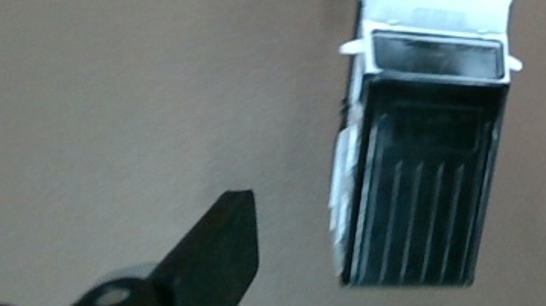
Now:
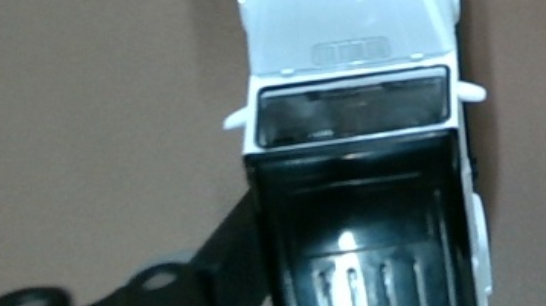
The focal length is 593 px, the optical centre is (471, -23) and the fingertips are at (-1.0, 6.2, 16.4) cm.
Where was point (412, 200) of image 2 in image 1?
[469, 126]
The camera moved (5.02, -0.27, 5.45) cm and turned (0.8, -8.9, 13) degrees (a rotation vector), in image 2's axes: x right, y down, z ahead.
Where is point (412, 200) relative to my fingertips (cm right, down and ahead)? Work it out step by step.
In image 1: (469, 126)
Lens distortion: small
Without the rotation = (469, 126) rotated by (-0.8, 8.9, -13) degrees = (597, 123)
Shift in x = 597 - 412 = 185 px
Pixels from centre = 597 - 471 = 126 px
Depth = (focal length * move right - pixels from centre * move ahead) / shift = (593 * 5.02 - 126 * 5.45) / 185 = (2976.86 - 686.7) / 185 = 2290.16 / 185 = 12.4 cm
Right of the camera = (x - centre x) * depth / focal length = (412 - 471) * 12.4 / 593 = -1.2 cm
Down from the camera = (y - centre y) * depth / focal length = (200 - (-23)) * 12.4 / 593 = 4.7 cm
Offset = (right, down, depth) - fingertips = (-1.2, 4.7, 12.4) - (-1.0, 6.2, 16.4) = (-0.2, -1.5, -4.0) cm
If I closed now, would that point be between the fingertips? no
